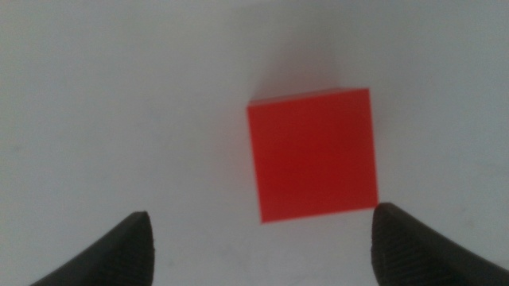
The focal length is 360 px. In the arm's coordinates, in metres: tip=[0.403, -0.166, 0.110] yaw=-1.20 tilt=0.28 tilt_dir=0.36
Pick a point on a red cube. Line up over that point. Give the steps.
Red cube: pixel (312, 127)
Where the gripper would land: (267, 205)
Offset right in the picture ≈ 0.019 m
Offset up in the picture ≈ 0.032 m
Picture right, in the arm's axes = (cos(yaw), sin(yaw)) = (cos(-1.20), sin(-1.20)) = (0.362, -0.932)
Picture up, in the arm's axes = (-sin(yaw), cos(yaw)) = (0.932, 0.362)
Move = offset right × picture right + offset up × picture up = 0.019 × (0.362, -0.932) + 0.032 × (0.932, 0.362) = (0.037, -0.006) m
Target = tip + move = (0.403, -0.166) + (0.037, -0.006) = (0.440, -0.172) m
Length of the move = √(0.037² + (-0.006)²) = 0.037 m
Already lined up (within 0.02 m)? 0.037 ≥ 0.02, so no
